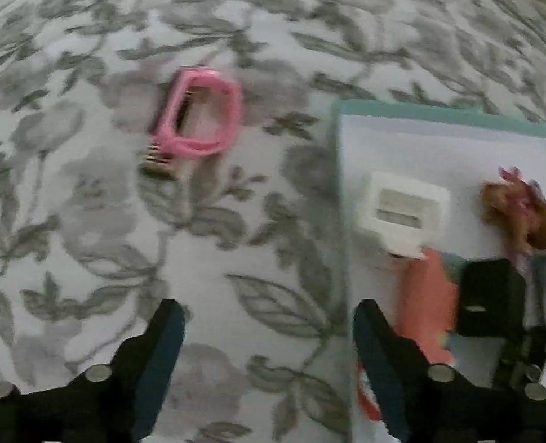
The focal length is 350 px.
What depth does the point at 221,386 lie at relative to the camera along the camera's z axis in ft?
0.578

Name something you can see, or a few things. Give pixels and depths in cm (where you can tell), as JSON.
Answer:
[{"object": "pink band", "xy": [205, 115]}, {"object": "teal-rimmed white tray", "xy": [465, 115], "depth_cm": 20.6}]

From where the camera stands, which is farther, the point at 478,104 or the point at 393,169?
the point at 478,104

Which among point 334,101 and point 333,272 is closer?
point 333,272

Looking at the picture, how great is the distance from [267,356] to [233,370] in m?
0.021

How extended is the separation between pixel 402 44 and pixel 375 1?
6.2cm

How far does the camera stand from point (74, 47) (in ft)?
0.773

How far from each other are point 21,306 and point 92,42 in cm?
21.9

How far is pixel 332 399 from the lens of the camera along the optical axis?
0.178 m

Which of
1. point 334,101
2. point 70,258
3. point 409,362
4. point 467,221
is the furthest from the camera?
point 334,101

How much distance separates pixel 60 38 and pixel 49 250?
0.659ft

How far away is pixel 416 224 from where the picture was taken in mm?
184

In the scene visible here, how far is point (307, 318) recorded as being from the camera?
191 millimetres

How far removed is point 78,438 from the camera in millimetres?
52

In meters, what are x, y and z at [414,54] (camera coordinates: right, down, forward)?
(0.120, -0.141, 0.252)

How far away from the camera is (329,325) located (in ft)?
0.625

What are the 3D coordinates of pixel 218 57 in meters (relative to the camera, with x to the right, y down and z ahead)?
(-0.040, -0.122, 0.236)

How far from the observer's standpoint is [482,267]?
165 mm
